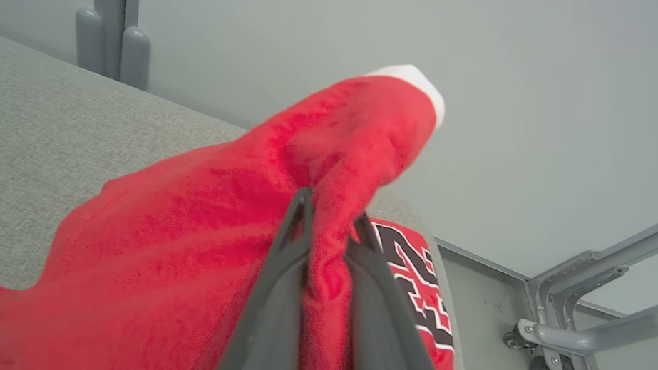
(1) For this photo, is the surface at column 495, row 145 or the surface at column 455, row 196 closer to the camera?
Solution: the surface at column 495, row 145
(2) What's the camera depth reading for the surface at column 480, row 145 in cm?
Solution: 60.8 cm
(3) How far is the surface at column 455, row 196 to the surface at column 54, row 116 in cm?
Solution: 65.1 cm
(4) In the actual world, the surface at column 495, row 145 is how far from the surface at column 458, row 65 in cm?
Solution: 17.4 cm
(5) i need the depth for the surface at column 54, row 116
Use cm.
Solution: 23.8 cm
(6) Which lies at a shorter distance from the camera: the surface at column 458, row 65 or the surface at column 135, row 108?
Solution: the surface at column 135, row 108
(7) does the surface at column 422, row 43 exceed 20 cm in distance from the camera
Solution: yes
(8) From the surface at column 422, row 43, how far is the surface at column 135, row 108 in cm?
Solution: 38.2 cm
